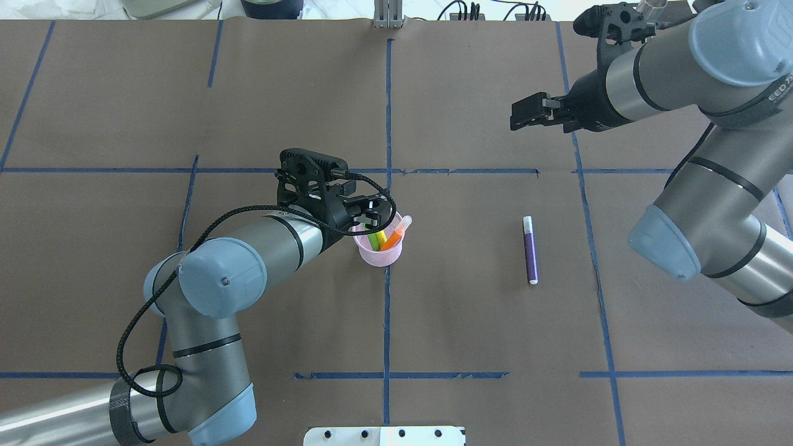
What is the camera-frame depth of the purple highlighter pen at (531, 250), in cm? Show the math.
True size ≈ 13.6 cm
Edge pixels: (528, 215), (534, 284)
Size in the image = √((534 − 528)² + (284 − 215)²) = 69 px
Focal length ≈ 430 px
Distance = focal length × true size ÷ size in the image = 430 × 13.6 ÷ 69 = 84.8 cm
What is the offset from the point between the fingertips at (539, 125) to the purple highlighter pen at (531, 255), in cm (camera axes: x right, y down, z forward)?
4.3, 20.9, 17.5
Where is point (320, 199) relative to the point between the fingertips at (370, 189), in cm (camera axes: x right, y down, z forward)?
-5.0, 2.5, -17.3
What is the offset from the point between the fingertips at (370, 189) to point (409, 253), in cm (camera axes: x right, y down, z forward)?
6.5, 11.2, 13.5
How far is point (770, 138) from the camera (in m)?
0.39
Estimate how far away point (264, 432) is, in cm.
72.4
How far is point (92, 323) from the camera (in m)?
0.78
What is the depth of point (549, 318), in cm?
79.3
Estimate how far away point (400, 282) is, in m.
0.82
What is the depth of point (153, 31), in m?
1.03
